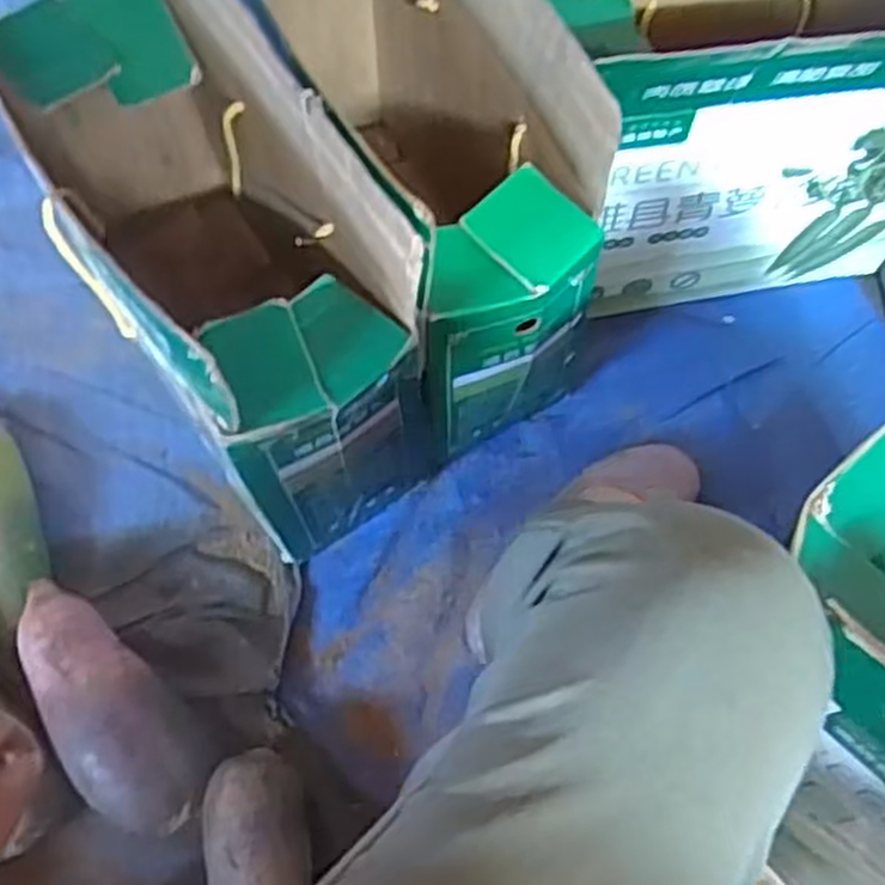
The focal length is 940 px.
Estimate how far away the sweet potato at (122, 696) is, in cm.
70.5
